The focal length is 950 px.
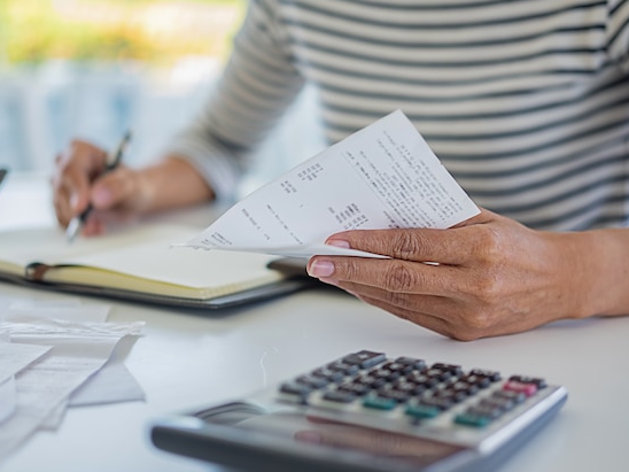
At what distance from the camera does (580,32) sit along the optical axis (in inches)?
42.4

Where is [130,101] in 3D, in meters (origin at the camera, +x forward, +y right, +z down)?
(3.99, -0.77, -0.56)

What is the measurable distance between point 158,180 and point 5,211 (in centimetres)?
28

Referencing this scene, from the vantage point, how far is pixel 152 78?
14.3 ft

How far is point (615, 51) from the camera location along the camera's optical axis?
3.43 feet

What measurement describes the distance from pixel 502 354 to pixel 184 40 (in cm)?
765

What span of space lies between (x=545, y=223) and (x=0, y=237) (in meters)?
0.68

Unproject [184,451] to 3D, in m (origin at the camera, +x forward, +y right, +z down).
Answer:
(0.46, -0.06, 0.10)

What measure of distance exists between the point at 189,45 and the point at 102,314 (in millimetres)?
7505

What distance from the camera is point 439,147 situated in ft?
4.02

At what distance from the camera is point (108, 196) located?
4.14ft

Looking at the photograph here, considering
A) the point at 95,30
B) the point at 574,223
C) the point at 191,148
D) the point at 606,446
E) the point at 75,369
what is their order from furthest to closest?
the point at 95,30
the point at 191,148
the point at 574,223
the point at 75,369
the point at 606,446

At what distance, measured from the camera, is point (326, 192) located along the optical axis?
0.67 meters

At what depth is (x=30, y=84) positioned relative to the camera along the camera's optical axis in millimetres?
3231

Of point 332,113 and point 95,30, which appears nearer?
point 332,113

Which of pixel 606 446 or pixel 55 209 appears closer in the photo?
pixel 606 446

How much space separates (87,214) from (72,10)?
22.1 feet

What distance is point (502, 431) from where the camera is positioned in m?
0.47

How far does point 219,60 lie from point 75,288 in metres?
6.66

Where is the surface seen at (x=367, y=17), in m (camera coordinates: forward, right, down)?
(1.28, 0.07, -0.29)

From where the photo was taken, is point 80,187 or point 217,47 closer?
point 80,187

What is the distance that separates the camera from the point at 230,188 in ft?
5.17

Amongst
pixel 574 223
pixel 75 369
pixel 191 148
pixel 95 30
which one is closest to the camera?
pixel 75 369
